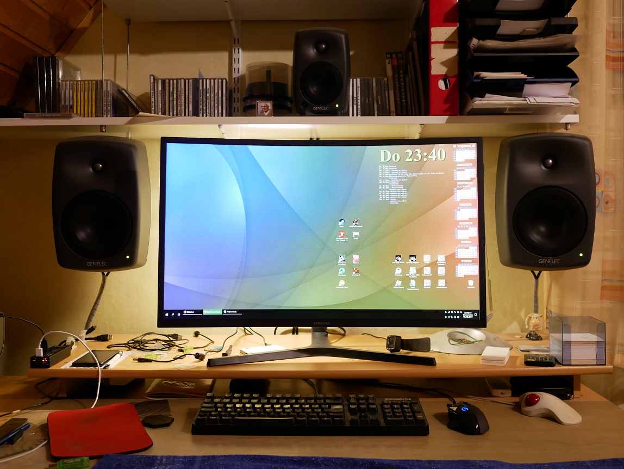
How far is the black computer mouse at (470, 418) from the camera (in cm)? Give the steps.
Edges: (447, 424), (488, 424)
True span ~ 8.3 cm
Span in pixels = 488 - 447 = 41 px
Focal length ~ 610 px
Distance = focal length * true span / span in pixels = 610 * 8.3 / 41 = 123.5 cm
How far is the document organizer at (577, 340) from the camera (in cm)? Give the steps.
Edges: (549, 340), (605, 340)
True span ~ 12.1 cm
Span in pixels = 605 - 549 = 56 px
Distance = focal length * true span / span in pixels = 610 * 12.1 / 56 = 131.8 cm
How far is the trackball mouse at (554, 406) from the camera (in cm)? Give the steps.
Edges: (519, 399), (580, 415)
True span ~ 13.1 cm
Span in pixels = sqrt((580 - 519)**2 + (415 - 399)**2) = 63 px
Distance = focal length * true span / span in pixels = 610 * 13.1 / 63 = 126.8 cm
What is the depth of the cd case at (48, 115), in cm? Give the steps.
Edges: (23, 116), (80, 116)
True span ~ 15.5 cm
Span in pixels = 80 - 23 = 57 px
Distance = focal length * true span / span in pixels = 610 * 15.5 / 57 = 165.9 cm
